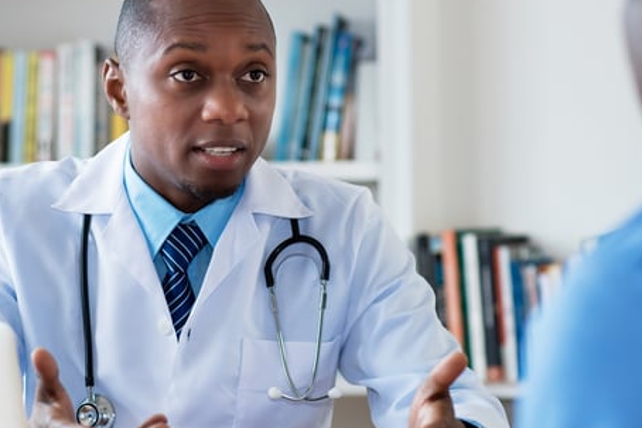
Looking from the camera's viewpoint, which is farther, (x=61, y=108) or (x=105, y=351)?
(x=61, y=108)

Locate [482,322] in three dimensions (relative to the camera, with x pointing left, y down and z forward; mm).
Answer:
(-334, 225, 2640)

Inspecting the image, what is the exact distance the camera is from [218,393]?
1666mm

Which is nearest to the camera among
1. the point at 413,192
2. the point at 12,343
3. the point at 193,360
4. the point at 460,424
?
the point at 12,343

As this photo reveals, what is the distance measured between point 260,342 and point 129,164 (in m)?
0.34

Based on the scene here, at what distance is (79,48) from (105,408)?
127 cm

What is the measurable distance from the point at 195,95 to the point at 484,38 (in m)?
1.25

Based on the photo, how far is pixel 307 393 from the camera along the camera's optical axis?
170 centimetres

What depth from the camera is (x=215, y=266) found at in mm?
1704

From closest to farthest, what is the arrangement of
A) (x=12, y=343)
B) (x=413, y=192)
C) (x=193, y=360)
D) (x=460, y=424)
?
(x=12, y=343) → (x=460, y=424) → (x=193, y=360) → (x=413, y=192)

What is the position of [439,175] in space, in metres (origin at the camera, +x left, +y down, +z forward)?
(-0.26, -0.08, 2.83)

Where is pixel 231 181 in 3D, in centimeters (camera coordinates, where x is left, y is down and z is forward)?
(12, -4, 171)

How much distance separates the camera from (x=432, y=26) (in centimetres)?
282

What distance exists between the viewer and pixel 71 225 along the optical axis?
177cm

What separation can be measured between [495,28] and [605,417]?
2.33 metres

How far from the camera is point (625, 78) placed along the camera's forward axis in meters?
2.76

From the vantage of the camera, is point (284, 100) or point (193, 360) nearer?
point (193, 360)

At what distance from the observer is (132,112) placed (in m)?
1.80

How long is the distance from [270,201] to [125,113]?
0.89 feet

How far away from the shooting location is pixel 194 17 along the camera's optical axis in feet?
5.63

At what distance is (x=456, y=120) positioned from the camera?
2.83 meters

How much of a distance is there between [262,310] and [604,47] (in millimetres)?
1348
